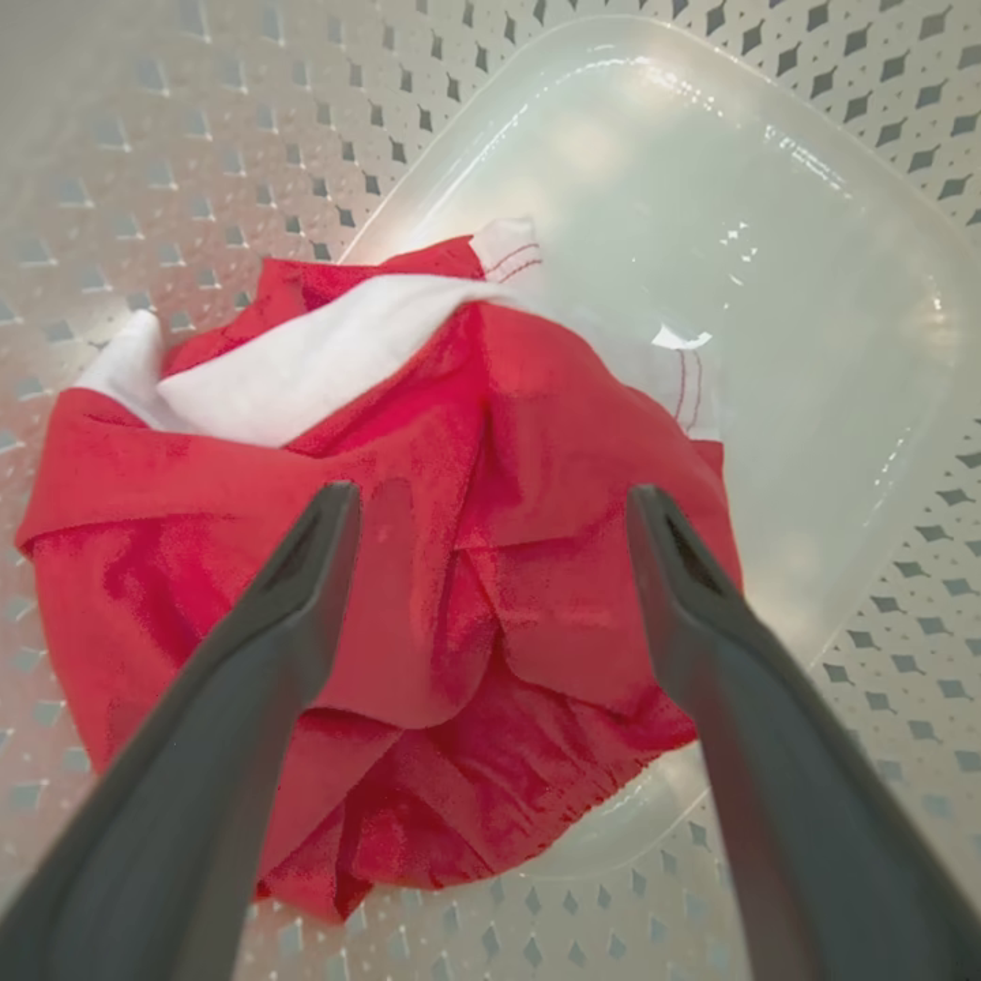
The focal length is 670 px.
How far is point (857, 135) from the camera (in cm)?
19.4
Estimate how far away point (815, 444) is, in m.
0.223
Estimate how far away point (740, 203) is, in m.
0.220
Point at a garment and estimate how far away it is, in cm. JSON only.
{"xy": [476, 615], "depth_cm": 15.3}
